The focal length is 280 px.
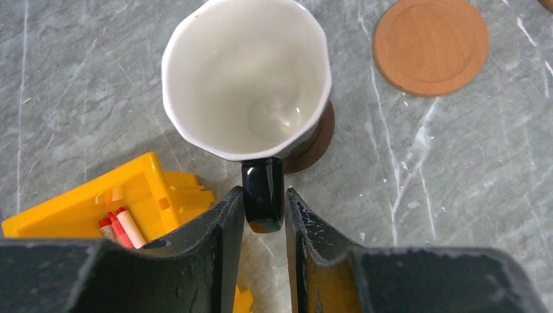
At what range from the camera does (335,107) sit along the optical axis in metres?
0.244

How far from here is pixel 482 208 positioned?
8.64 inches

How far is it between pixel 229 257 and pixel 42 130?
0.966 feet

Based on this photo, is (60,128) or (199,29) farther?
(60,128)

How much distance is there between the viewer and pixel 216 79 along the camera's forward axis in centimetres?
15.5

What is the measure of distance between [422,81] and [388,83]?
0.026 meters

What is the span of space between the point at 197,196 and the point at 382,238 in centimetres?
15.1

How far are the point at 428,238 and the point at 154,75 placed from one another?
0.284 metres

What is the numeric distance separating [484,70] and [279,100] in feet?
0.581

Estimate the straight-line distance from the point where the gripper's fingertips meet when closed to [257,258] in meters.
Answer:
0.114

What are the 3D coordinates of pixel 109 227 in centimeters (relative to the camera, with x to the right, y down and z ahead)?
(-14.9, 6.2, 25.2)

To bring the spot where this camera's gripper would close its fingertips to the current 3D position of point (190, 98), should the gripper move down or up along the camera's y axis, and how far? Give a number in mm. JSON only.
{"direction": "up", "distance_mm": 47}

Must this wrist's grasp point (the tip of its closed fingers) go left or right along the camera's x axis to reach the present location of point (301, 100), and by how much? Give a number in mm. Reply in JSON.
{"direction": "right", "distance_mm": 23}

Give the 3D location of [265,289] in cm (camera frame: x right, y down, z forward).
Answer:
(-0.9, 11.0, 23.7)

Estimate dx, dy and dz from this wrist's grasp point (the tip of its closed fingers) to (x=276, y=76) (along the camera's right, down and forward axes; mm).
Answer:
(6, -68, 24)

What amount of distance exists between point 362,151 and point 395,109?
0.045 metres

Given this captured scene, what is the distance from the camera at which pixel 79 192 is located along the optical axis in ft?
0.602

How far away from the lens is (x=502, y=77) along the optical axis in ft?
0.743

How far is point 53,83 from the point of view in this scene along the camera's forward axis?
286 mm

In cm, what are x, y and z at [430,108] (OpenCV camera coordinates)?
(12.8, -4.1, 23.2)

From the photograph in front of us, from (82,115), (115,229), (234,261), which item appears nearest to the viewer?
(234,261)

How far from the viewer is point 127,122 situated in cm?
27.0

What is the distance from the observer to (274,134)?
0.648 ft

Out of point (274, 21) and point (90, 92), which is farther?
point (90, 92)

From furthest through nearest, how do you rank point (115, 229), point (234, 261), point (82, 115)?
point (82, 115) > point (115, 229) > point (234, 261)

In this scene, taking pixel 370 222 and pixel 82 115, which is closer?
pixel 370 222

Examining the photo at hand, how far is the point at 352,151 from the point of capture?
9.36 inches
